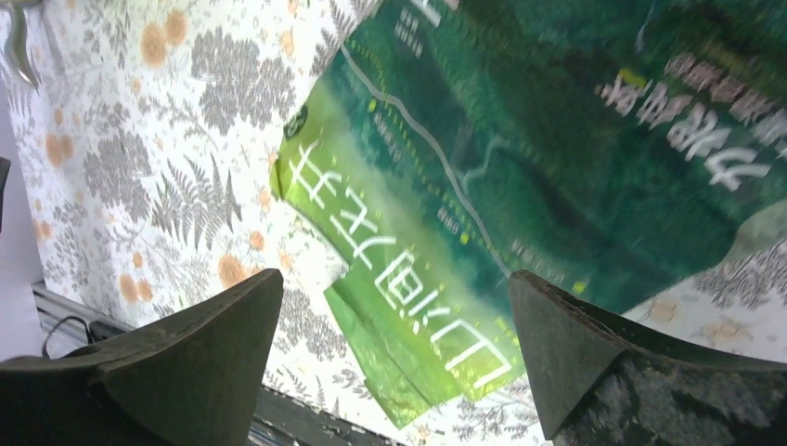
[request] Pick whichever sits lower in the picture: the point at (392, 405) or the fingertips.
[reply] The point at (392, 405) is lower in the picture.
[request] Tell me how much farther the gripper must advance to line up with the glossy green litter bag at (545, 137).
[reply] Roughly 6.1 cm ahead of the tips.
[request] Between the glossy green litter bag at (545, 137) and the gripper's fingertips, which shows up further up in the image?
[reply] In the image, the glossy green litter bag at (545, 137) appears further up.
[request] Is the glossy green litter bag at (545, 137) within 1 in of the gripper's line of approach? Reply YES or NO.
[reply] NO
